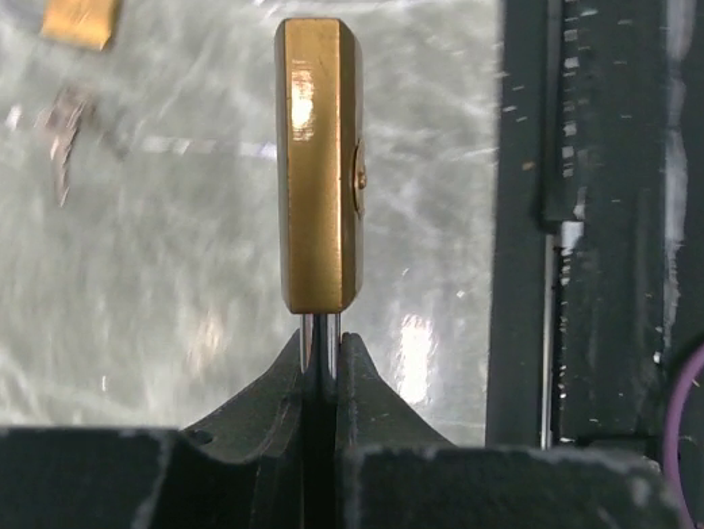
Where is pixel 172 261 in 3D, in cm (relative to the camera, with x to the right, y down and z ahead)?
(-9.3, -0.1, 27.5)

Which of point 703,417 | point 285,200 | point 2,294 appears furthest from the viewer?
point 703,417

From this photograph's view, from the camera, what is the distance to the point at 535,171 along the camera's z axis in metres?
0.304

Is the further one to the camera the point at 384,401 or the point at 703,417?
the point at 703,417

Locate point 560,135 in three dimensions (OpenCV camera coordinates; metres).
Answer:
(0.119, -0.073, 0.303)

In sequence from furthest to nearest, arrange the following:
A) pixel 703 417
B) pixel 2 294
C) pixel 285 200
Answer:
pixel 703 417 > pixel 2 294 > pixel 285 200

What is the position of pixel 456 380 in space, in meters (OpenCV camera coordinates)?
(0.057, 0.064, 0.289)

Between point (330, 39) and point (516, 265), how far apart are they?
24.2 centimetres

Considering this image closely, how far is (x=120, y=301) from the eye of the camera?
271 millimetres

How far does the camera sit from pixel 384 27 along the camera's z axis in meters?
0.293

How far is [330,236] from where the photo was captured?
83 mm

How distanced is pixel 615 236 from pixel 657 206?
1.22 inches

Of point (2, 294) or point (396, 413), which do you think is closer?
point (396, 413)

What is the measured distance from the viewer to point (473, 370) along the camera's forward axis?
291 millimetres

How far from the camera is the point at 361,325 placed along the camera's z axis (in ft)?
0.934

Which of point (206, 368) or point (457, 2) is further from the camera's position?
point (457, 2)

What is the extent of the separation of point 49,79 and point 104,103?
0.098 ft

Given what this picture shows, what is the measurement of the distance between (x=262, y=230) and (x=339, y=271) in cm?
20.3

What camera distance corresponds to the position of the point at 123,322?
27.1 cm

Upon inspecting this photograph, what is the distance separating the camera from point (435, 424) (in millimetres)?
287

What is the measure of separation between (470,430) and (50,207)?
25.1 centimetres

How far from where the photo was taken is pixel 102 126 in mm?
274

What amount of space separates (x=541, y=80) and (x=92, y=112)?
0.247 metres
